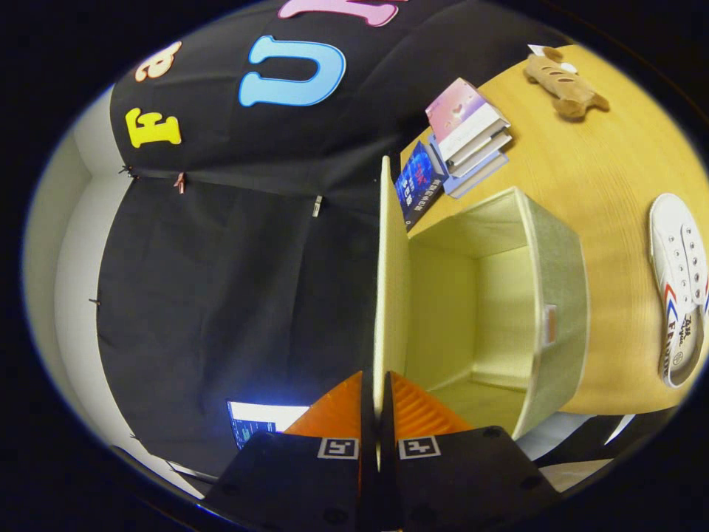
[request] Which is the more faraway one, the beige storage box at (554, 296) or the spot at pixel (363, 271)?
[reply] the spot at pixel (363, 271)
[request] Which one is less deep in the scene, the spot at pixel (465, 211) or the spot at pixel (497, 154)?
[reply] the spot at pixel (465, 211)
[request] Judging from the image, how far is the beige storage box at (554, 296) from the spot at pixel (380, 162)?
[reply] approx. 91.9 cm
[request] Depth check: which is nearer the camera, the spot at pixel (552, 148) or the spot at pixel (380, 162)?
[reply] the spot at pixel (552, 148)
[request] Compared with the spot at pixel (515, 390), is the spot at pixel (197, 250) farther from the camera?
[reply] yes
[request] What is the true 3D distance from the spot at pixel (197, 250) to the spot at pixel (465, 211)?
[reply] approx. 102.1 cm
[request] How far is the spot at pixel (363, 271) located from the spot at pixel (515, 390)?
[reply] approx. 85.9 cm
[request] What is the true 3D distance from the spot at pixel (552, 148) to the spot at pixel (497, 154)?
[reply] approx. 11.2 cm
